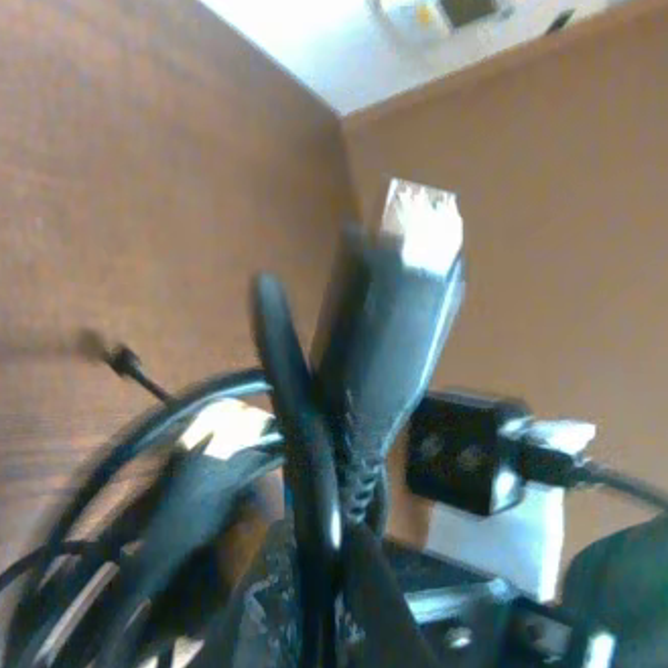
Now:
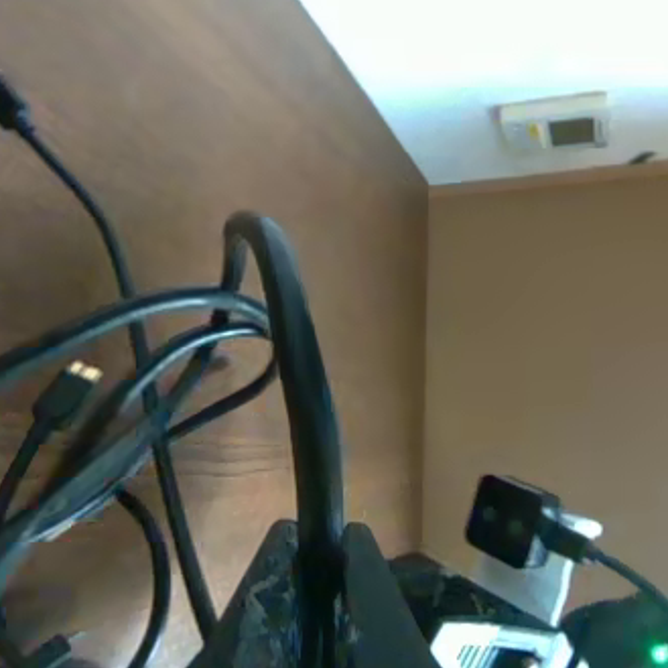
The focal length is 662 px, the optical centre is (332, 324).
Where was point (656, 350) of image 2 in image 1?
[627, 228]
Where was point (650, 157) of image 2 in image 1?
[570, 17]
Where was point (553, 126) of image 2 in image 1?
[445, 3]
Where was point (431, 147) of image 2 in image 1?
[324, 67]
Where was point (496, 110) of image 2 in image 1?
[375, 0]
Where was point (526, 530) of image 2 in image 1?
moved
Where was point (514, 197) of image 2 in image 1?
[435, 105]
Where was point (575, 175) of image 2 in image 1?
[494, 62]
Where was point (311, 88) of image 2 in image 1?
[132, 10]
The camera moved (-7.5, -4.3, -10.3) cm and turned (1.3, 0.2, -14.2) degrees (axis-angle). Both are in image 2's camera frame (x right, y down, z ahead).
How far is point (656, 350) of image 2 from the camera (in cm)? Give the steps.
Same point in image 1: (627, 228)
Lens distortion: small
Corrected for the turn = (627, 228) rotated by (-1.3, -0.2, 14.2) degrees = (636, 318)
Disparity in y = 318 − 350 = -32 px
Pixels from centre = 318 − 324 = -6 px
Depth = (focal length × move down − pixels from centre × move ahead) / disparity = (662 × (-4.3) − (-6) × (-10.3)) / (-32) = (-2846.6 − 61.8) / (-32) = -2908.4 / (-32) = 90.9 cm
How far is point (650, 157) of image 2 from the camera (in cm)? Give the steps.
Same point in image 1: (570, 17)
Lens distortion: small
Corrected for the turn = (570, 17) rotated by (-1.3, -0.2, 14.2) degrees = (631, 102)
Disparity in y = 102 − 157 = -55 px
Pixels from centre = 102 − 324 = -222 px
Depth = (focal length × move down − pixels from centre × move ahead) / disparity = (662 × (-4.3) − (-222) × (-10.3)) / (-55) = (-2846.6 − 2286.6) / (-55) = -5133.2 / (-55) = 93.3 cm
